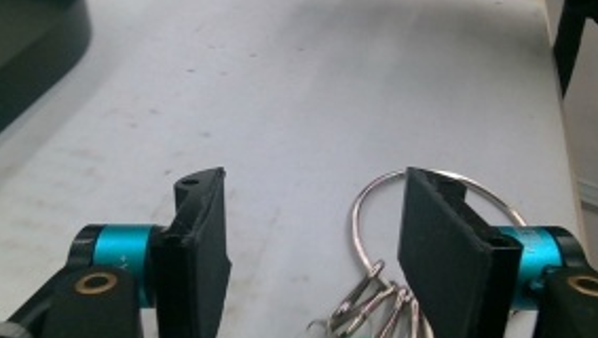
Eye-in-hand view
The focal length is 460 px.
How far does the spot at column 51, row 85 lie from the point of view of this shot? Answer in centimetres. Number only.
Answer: 24.6
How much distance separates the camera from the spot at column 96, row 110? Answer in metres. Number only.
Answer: 0.240
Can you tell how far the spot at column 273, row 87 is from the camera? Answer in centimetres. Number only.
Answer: 27.5
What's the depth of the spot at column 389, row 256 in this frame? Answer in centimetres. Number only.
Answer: 20.4
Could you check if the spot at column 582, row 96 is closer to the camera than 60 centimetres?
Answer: No.
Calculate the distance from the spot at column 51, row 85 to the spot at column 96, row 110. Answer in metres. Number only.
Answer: 0.031
